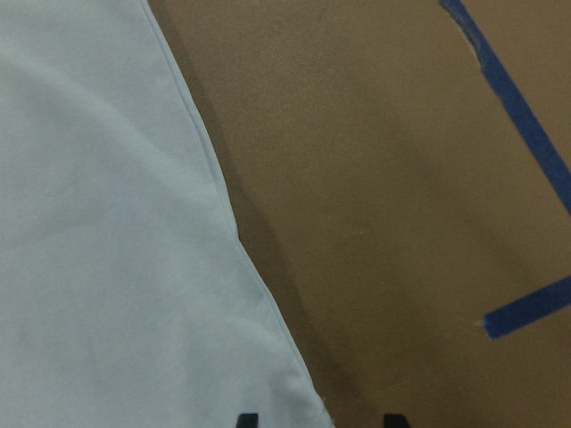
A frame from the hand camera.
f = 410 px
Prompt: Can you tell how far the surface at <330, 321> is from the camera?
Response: 6.9in.

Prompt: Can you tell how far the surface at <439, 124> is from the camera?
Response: 7.5in.

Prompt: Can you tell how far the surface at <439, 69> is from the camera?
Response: 7.7in.

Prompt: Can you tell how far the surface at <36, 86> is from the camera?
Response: 8.3in.

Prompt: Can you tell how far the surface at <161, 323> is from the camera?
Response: 7.1in.

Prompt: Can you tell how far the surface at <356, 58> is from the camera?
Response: 7.9in.

